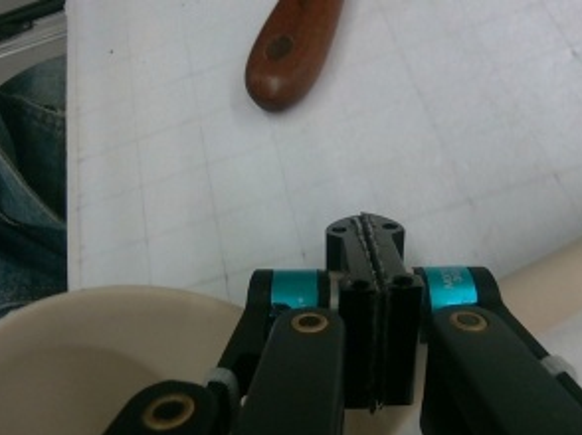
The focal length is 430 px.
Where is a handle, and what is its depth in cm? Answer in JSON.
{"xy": [290, 54], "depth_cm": 13.4}
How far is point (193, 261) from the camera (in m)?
0.130
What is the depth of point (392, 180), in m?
0.126
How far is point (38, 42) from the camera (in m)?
1.224
